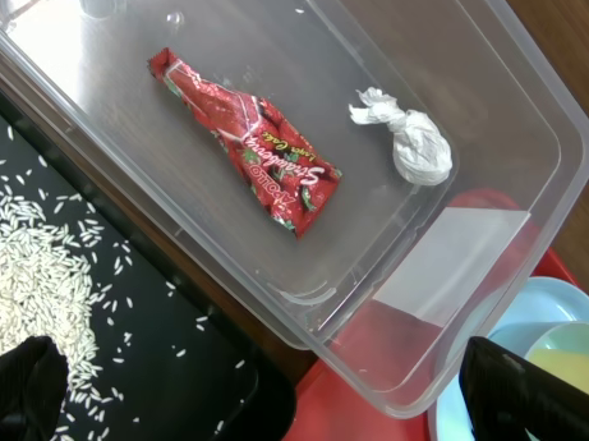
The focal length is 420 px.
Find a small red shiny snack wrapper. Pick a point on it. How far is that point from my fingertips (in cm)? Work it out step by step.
Where the fingertips would meet: at (259, 358), depth ≈ 9.5 cm
Small red shiny snack wrapper: at (293, 179), depth ≈ 26.0 cm
Ahead = object depth - fingertip depth = 26.0 - 9.5 = 16.5 cm
Right of the fingertips ≈ 1.9 cm
Down from the fingertips ≈ -5.4 cm
Distance = √(ahead² + right² + down²) = √(16.5² + 1.9² + (-5.4)²) = 17.5 cm
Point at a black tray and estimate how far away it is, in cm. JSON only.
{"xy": [191, 391], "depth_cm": 24.8}
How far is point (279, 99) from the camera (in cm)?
27.2
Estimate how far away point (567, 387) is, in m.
0.068
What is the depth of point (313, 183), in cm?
26.3
